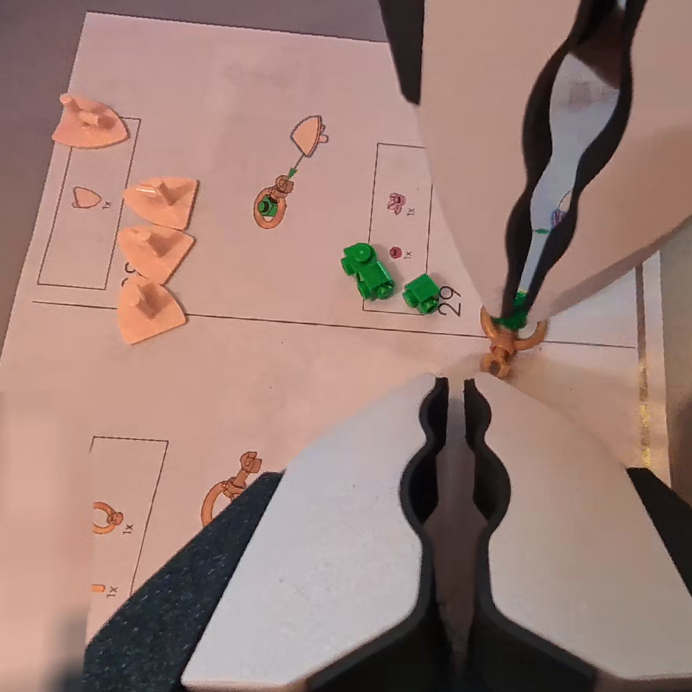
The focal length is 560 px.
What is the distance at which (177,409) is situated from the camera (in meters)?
0.156

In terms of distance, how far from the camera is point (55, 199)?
0.596ft

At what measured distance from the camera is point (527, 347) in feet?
0.490

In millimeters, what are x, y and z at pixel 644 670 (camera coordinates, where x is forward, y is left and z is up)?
(54, -34, -37)

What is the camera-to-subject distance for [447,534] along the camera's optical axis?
13.5 cm

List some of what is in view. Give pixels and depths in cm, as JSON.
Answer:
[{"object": "short stem", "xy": [505, 339], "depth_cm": 14.9}, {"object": "instruction sheet", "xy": [236, 350], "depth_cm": 16.0}]

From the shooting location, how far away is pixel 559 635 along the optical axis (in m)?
0.060

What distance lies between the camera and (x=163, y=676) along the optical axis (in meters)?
0.066

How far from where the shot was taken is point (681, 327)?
5.80 inches

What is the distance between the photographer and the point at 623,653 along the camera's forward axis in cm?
5.6

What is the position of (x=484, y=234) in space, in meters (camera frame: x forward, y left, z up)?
(0.127, -0.033, 0.024)
